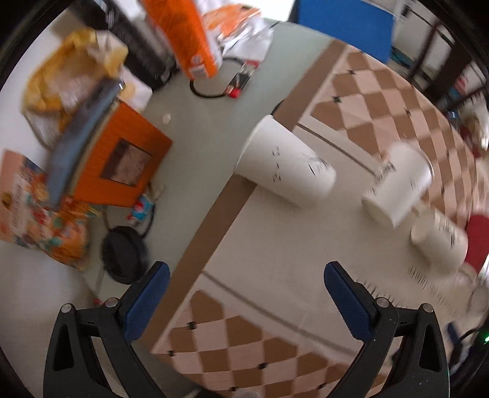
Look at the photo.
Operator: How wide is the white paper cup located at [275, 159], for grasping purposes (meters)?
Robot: Close to 0.059 m.
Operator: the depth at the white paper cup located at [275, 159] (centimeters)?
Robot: Estimated at 16.5 cm.
